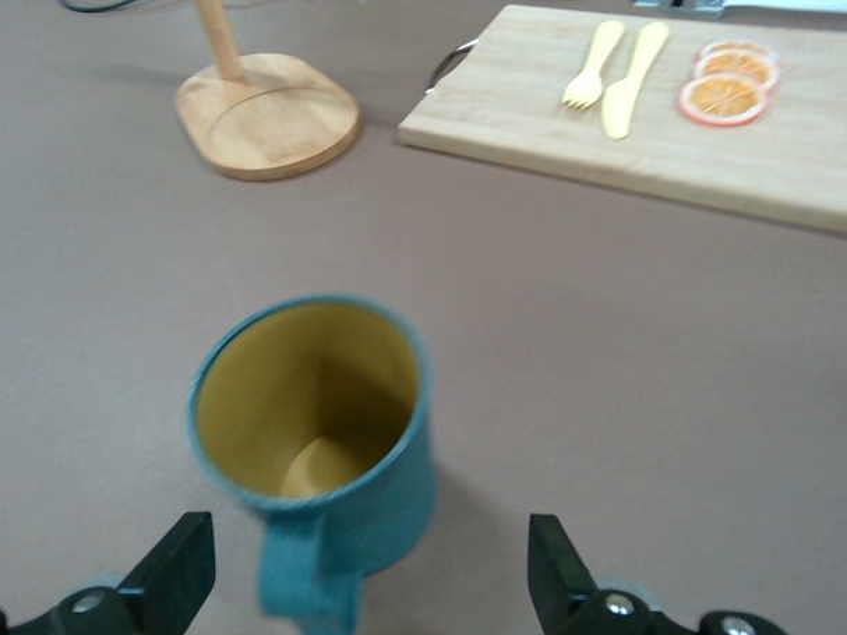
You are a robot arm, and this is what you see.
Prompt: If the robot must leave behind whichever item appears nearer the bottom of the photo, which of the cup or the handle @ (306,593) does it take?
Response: the cup

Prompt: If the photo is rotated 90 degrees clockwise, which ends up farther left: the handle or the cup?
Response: the handle

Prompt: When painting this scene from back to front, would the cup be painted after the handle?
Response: no

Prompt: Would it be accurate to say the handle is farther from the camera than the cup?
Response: no

